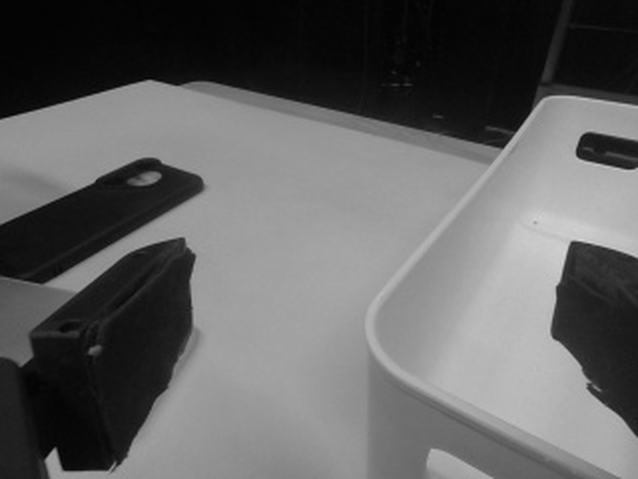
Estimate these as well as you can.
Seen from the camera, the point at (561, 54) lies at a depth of 1.547 m.
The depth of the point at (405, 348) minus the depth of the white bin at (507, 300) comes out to -0.094 m.
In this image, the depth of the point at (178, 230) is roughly 0.329 m.
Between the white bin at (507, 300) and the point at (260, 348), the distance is 0.150 m.
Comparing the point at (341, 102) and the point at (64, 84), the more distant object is the point at (341, 102).
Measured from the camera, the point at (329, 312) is 0.256 m away.
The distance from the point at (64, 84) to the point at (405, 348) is 1.289 m.
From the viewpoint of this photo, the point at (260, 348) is 0.234 m away.
